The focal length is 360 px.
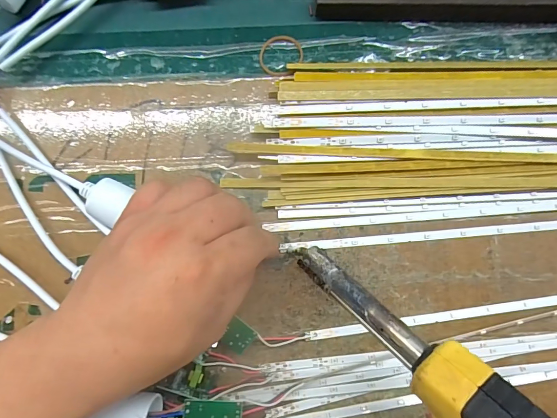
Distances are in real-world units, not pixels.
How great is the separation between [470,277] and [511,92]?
12.7 centimetres

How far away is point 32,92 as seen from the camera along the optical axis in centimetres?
25.5

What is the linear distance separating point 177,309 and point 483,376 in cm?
13.7

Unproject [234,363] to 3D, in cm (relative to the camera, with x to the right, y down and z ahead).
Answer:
(-3.0, 10.6, 24.5)

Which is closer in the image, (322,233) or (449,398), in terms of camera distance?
(449,398)

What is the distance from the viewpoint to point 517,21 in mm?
267

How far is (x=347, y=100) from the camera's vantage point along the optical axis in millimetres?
243

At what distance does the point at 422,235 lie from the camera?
0.831 ft

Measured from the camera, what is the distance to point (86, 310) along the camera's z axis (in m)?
0.169

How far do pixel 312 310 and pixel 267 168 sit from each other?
0.104 meters

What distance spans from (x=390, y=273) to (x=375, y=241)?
2.4 centimetres

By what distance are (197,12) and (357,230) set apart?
7.93 inches

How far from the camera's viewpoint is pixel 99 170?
10.00 inches

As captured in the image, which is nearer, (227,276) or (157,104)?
(227,276)

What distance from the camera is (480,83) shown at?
244mm

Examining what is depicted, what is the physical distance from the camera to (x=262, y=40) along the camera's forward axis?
10.42 inches

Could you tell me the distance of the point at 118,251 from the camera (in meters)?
0.174

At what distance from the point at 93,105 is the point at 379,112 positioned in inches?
8.01

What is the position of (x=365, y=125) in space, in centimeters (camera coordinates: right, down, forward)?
(5.8, -5.6, 24.3)

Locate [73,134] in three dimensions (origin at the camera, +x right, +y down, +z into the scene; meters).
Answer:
(-0.148, -0.054, 0.255)
